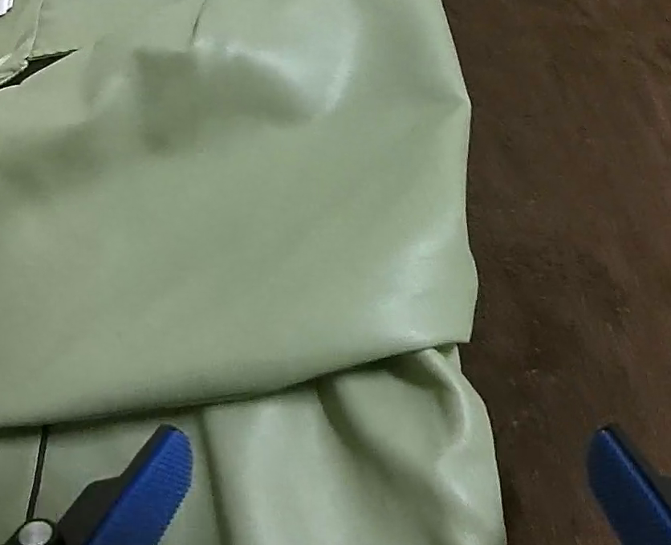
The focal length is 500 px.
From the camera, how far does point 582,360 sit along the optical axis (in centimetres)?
14.6

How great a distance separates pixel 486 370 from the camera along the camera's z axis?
0.15 meters

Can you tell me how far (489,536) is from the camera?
0.11m

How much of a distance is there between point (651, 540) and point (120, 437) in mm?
144

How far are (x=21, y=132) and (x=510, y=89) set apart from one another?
0.704 ft

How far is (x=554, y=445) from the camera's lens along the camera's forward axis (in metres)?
0.13

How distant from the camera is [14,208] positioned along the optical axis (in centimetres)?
18.1

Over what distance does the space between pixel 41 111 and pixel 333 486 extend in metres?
0.18

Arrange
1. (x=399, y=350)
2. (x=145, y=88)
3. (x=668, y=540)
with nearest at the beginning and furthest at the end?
(x=668, y=540), (x=399, y=350), (x=145, y=88)

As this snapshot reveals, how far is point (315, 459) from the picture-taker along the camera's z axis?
12.2 cm

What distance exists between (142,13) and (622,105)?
247 millimetres

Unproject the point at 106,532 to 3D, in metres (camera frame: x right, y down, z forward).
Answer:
(-0.041, 0.044, 0.071)

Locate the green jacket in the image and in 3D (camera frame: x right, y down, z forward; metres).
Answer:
[246,205], at (-0.031, -0.024, 0.171)

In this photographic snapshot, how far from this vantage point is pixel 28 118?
17.5 centimetres

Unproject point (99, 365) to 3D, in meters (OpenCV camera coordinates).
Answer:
(-0.079, 0.030, 0.150)

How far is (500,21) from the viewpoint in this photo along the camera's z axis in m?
0.23

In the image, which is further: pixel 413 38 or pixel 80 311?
pixel 413 38

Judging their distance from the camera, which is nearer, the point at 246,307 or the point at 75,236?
the point at 246,307
